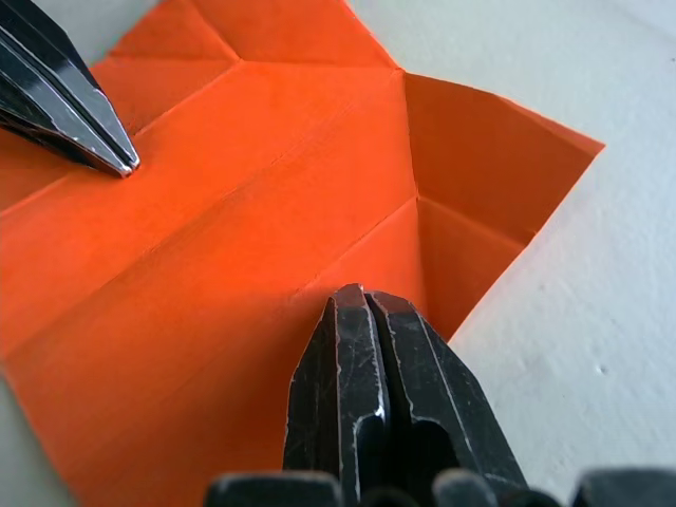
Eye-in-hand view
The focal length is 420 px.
whats closer to the camera the spot at pixel (119, 33) or the spot at pixel (3, 290) the spot at pixel (3, 290)
From where this photo was taken, how far away is the spot at pixel (322, 209)? No need to be exact. 12 cm
The spot at pixel (579, 270) — depth? No need to be exact. 11 cm
Has the spot at pixel (654, 107) got more than 7 cm of space between it and the camera? (Y/N) Y
Which one is farther, camera-wise: the spot at pixel (223, 142) or the spot at pixel (108, 21)? the spot at pixel (108, 21)
